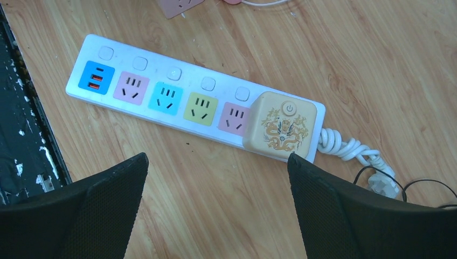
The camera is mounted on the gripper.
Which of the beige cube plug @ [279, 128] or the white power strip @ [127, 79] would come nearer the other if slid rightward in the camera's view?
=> the white power strip
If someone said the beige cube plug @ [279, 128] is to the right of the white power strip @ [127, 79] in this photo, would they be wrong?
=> no
